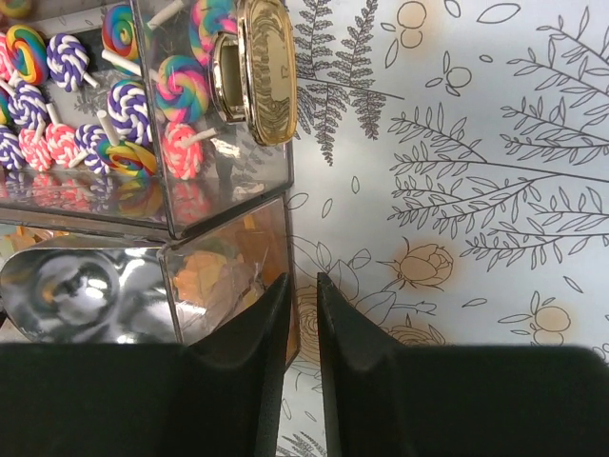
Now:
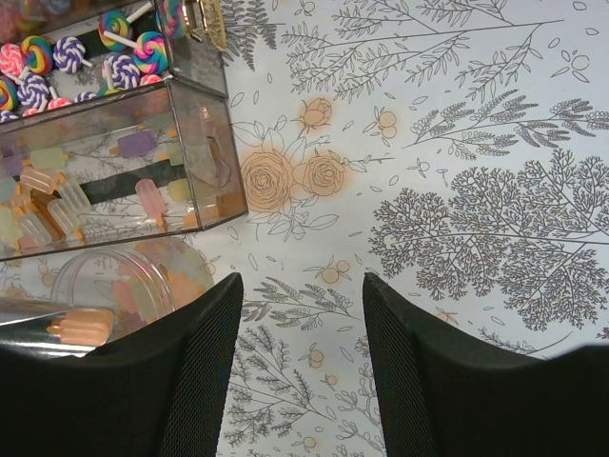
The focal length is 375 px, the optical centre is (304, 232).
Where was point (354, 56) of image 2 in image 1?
[524, 195]
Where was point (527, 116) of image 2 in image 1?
out of view
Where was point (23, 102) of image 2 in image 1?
[16, 120]
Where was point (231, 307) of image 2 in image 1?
on the gripper
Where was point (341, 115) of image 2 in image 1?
[466, 283]
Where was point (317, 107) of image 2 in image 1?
[427, 256]
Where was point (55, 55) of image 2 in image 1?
[49, 61]
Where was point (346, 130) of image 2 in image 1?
[469, 309]
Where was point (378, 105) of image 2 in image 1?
[543, 291]
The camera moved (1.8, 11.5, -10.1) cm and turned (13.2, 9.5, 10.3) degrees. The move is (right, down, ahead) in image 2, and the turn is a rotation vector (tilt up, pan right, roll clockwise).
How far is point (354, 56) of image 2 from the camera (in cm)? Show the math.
Match in image 1: (524, 195)
Lens distortion: small
With the camera's turn undone = (524, 195) rotated by (-13.2, -9.5, -10.3) degrees = (445, 251)
Shift in y = 251 − 56 = 195 px
Pixels from centre = 251 − 232 = 19 px
Depth = (focal length × move down − pixels from centre × move ahead) ÷ shift = (375 × 11.5 − 19 × (-10.1)) ÷ 195 = (4312.5 − (-191.9)) ÷ 195 = 4504.4 ÷ 195 = 23.1 cm
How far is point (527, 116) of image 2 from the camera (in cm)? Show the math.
Match in image 1: out of view, so can't triangulate
Depth by eye ≈ 21.2 cm
